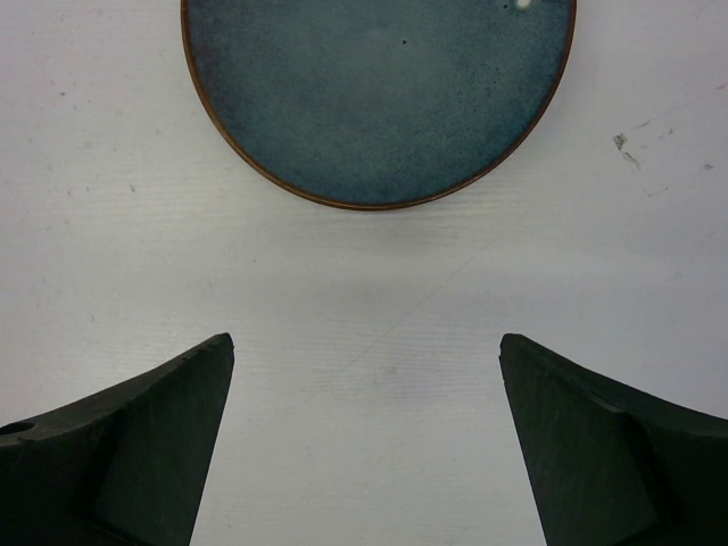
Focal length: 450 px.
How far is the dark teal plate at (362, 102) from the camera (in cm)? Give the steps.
Physical span ≈ 19.2 cm
Edges: (205, 104), (546, 104)
Span in pixels = 546 - 205 = 341 px
Depth = focal length * physical span / span in pixels = 450 * 19.2 / 341 = 25.3 cm
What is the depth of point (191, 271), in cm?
29.7
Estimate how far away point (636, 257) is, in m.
0.284
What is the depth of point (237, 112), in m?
0.257
